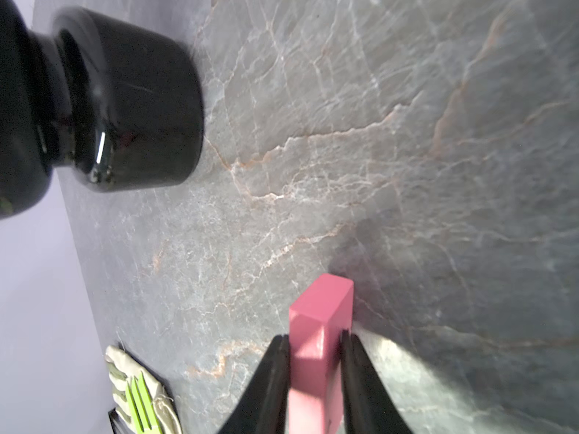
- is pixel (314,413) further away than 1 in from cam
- yep
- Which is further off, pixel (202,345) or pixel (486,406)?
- pixel (202,345)
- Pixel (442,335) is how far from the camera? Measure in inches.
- about 3.2 in
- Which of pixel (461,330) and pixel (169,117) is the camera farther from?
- pixel (169,117)
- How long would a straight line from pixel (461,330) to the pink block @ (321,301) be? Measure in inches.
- about 1.8 in
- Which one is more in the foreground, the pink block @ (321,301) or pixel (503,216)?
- pixel (503,216)
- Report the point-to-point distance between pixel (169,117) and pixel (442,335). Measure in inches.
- about 6.2 in
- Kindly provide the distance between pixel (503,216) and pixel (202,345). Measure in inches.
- about 8.6 in
